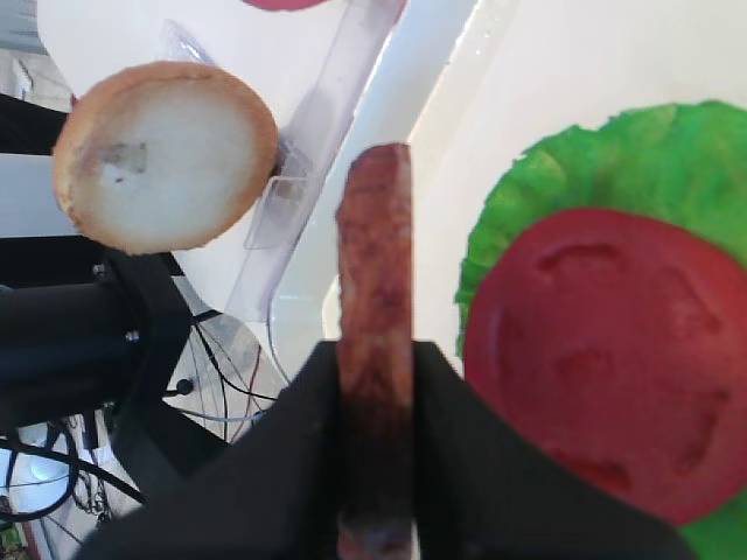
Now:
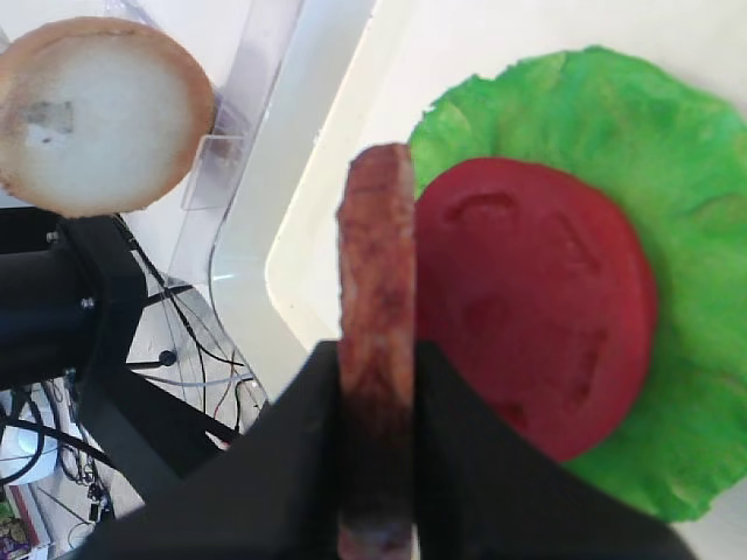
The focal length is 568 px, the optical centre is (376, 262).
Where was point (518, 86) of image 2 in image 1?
[621, 138]
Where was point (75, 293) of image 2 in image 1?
[119, 326]
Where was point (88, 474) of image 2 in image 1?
[98, 503]
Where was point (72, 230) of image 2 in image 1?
[119, 263]
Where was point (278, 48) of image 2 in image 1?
[346, 92]
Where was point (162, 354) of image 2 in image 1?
[180, 382]
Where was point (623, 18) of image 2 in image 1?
[725, 71]
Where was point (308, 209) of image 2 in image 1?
hidden
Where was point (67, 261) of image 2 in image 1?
[112, 294]
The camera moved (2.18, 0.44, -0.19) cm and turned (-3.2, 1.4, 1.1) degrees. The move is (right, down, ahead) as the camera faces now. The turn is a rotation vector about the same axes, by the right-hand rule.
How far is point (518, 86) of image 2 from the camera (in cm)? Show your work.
Same point in image 1: (621, 138)
Lens distortion: small
Corrected for the turn = (621, 138) rotated by (3.2, -1.4, -1.1) degrees = (605, 101)
Disparity in x = 605 - 518 = 87 px
Pixels from centre = 605 - 376 = 229 px
Depth = (focal length × move right - pixels from centre × move ahead) / disparity = (568 × 2.18 - 229 × (-0.19)) / 87 = (1238.24 - (-43.51)) / 87 = 1281.75 / 87 = 14.7 cm
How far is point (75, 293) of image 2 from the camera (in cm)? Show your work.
Same point in image 1: (119, 326)
Lens distortion: small
Corrected for the turn = (119, 326) rotated by (3.2, -1.4, -1.1) degrees = (104, 300)
Disparity in x = 104 - 75 = 29 px
Pixels from centre = 104 - 376 = -272 px
Depth = (focal length × move right - pixels from centre × move ahead) / disparity = (568 × 2.18 - (-272) × (-0.19)) / 29 = (1238.24 - 51.68) / 29 = 1186.56 / 29 = 40.9 cm
